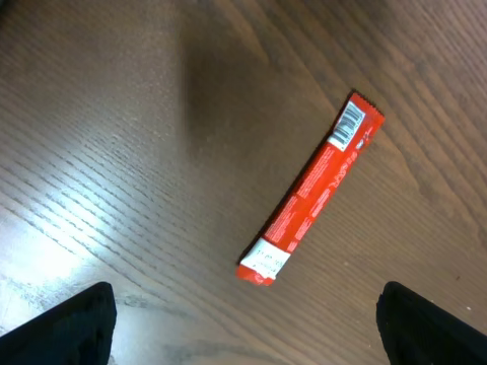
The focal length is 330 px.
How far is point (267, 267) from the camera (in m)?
0.244
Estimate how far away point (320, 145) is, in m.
0.241
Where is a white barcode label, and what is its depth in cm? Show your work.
Location: (348, 125)
Opposite edges: (336, 146), (357, 107)
Size in pixels = sqrt((357 - 336)^2 + (146 - 107)^2) = 44 px
True size ≈ 3.1 cm
Depth = focal length * true size / size in pixels = 330 * 3.1 / 44 = 23.2 cm
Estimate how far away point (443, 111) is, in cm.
25.7
